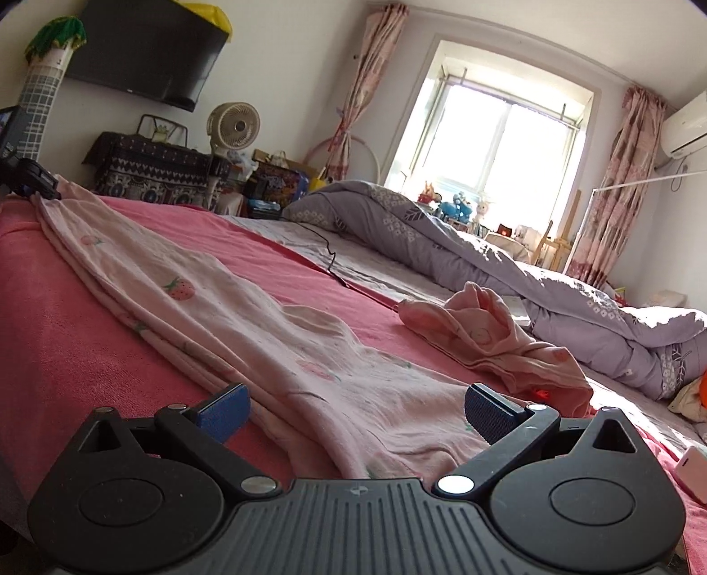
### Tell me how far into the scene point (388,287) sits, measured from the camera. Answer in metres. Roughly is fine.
0.77 m

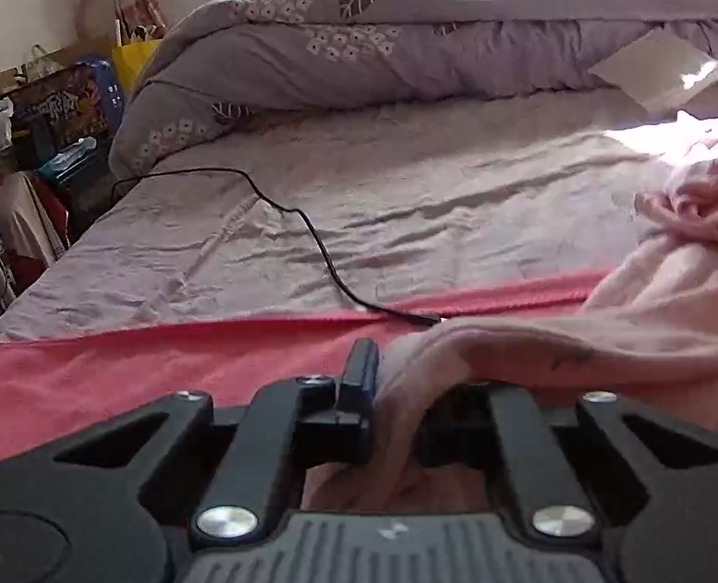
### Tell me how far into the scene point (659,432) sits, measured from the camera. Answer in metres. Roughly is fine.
0.08 m

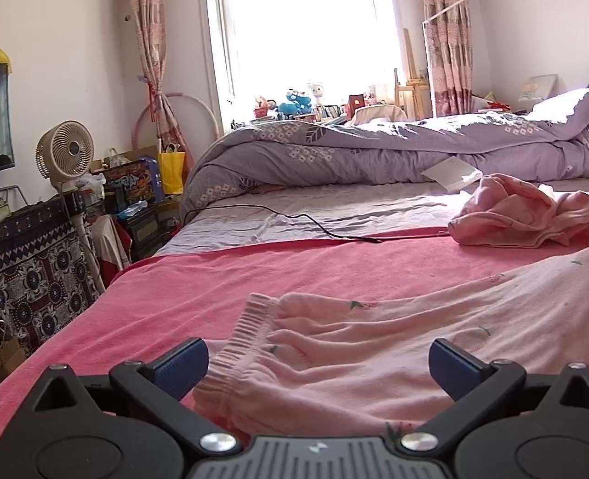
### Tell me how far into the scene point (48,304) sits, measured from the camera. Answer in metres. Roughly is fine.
1.15 m

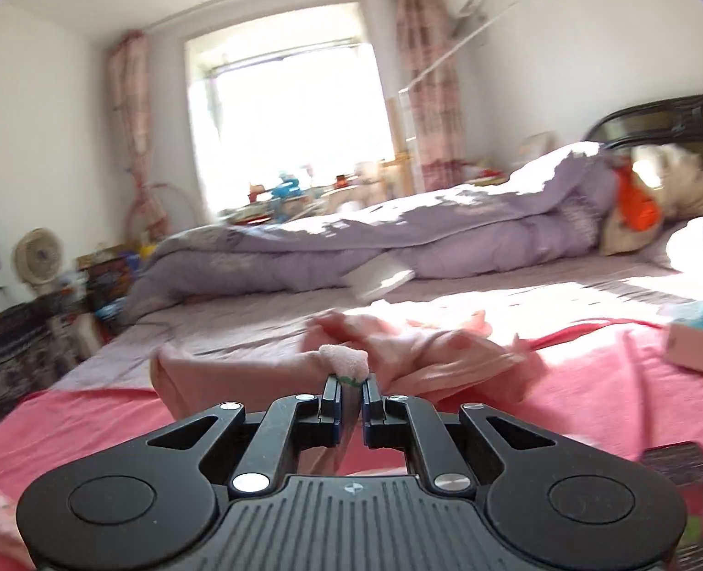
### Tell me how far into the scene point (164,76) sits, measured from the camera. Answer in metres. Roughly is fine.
2.10 m

